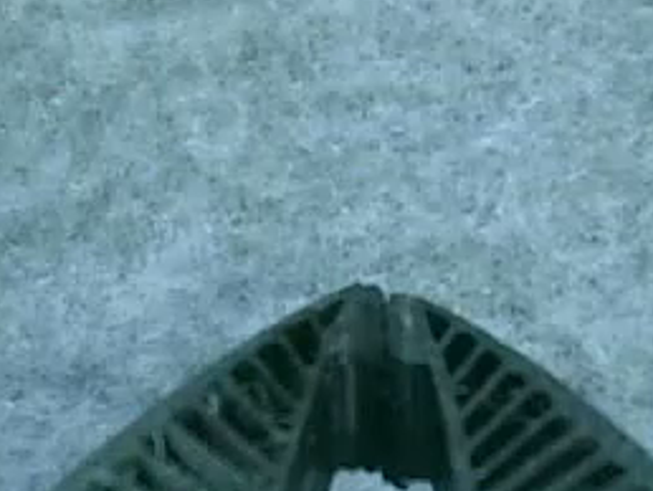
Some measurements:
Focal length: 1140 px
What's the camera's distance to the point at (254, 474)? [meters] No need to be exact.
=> I'd say 0.10 m.
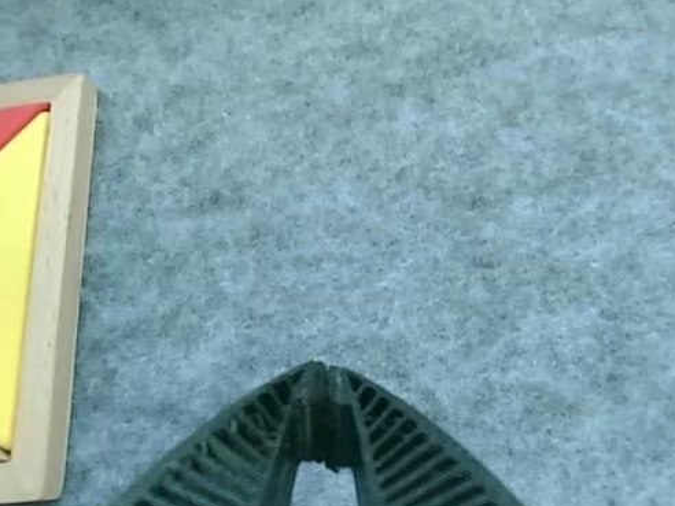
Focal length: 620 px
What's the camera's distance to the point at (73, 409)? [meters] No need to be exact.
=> I'd say 0.16 m.
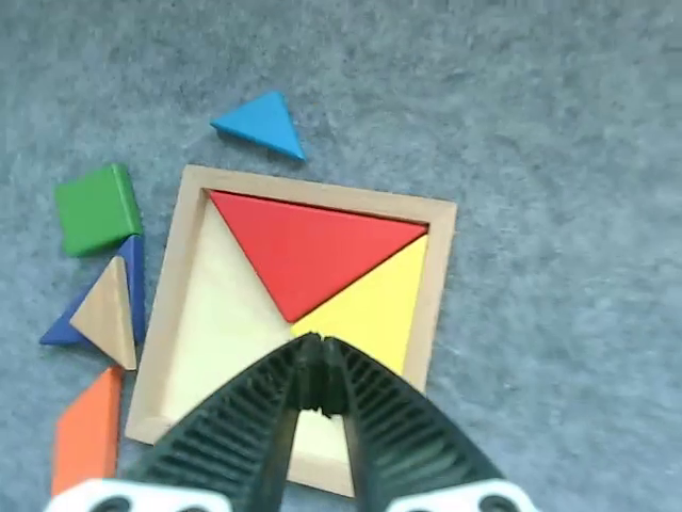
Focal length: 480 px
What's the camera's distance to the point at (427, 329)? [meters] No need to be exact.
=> I'd say 0.19 m.
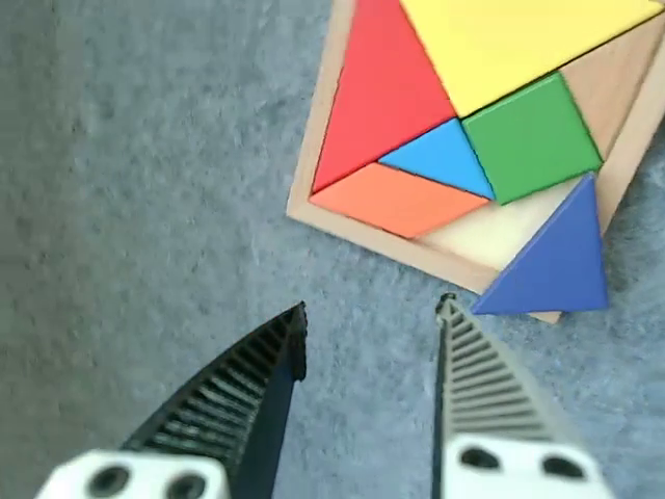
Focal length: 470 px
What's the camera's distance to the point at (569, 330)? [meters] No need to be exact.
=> I'd say 0.19 m.
